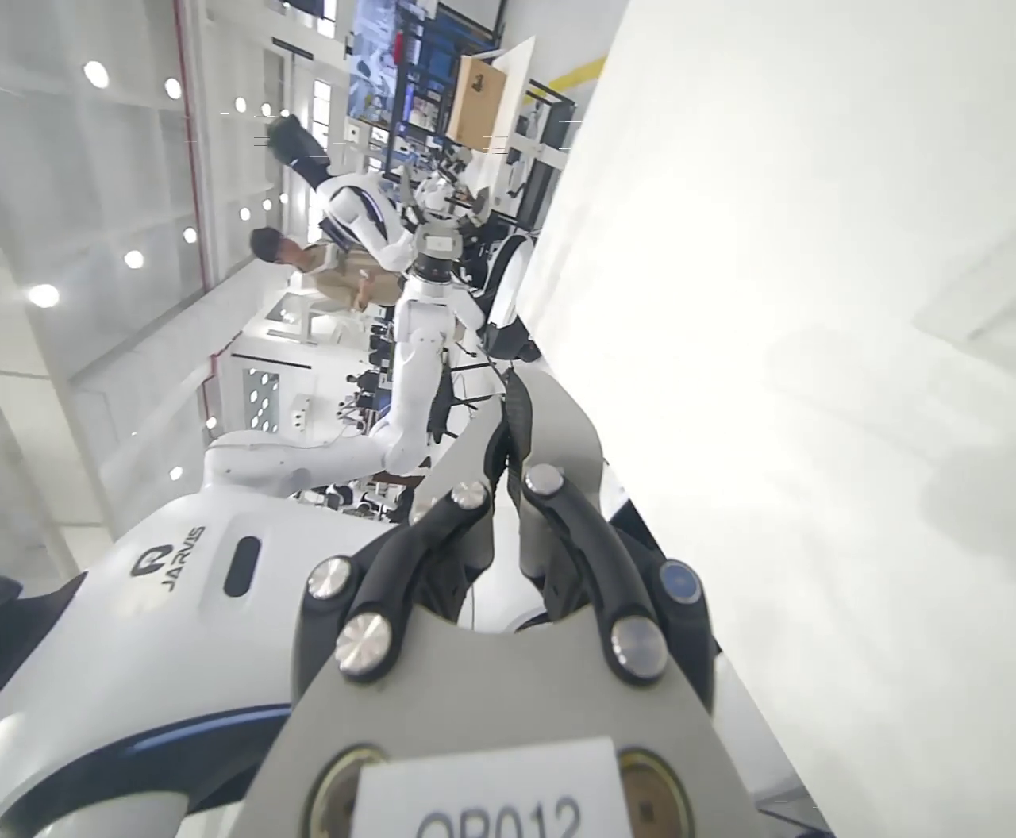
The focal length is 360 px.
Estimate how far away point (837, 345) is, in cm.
22.8
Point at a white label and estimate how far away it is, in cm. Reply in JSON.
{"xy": [562, 789], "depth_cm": 4.3}
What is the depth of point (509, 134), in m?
1.380
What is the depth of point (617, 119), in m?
0.509
